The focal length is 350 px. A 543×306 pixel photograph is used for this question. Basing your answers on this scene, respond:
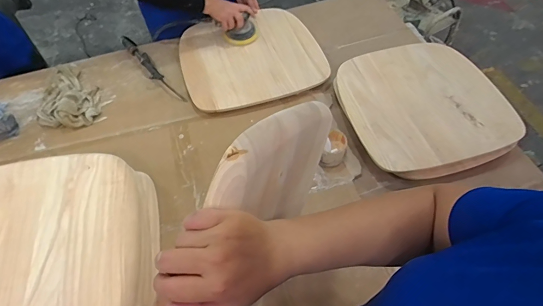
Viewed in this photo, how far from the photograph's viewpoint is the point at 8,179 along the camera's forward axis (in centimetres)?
76.9

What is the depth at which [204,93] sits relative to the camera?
1.019 meters

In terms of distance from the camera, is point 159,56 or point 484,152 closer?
point 484,152

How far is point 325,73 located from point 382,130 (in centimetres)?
26.4

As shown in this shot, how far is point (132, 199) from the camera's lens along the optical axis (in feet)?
2.517

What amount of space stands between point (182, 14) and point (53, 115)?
0.477 meters

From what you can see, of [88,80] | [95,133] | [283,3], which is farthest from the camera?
[283,3]

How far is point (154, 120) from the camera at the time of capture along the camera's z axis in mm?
1013

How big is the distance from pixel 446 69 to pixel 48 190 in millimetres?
1057

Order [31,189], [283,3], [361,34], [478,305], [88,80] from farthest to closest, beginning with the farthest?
[283,3] > [361,34] > [88,80] > [31,189] > [478,305]

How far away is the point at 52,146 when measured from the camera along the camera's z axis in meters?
0.957

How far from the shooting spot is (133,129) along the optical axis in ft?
3.269

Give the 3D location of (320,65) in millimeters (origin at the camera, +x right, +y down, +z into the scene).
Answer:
(149, -266, 1072)

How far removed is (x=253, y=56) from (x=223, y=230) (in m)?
0.886

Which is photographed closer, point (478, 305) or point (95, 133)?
point (478, 305)

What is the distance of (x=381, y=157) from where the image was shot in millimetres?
858

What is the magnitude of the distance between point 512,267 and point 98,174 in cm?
76.3

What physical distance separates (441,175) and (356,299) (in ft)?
1.241

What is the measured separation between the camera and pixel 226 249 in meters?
0.299

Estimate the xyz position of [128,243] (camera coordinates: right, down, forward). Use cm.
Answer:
(-28.5, 18.0, 70.0)

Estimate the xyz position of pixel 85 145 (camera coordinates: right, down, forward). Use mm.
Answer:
(-513, -22, 968)

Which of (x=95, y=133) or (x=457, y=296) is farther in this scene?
(x=95, y=133)

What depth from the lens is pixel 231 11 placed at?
107.1 centimetres
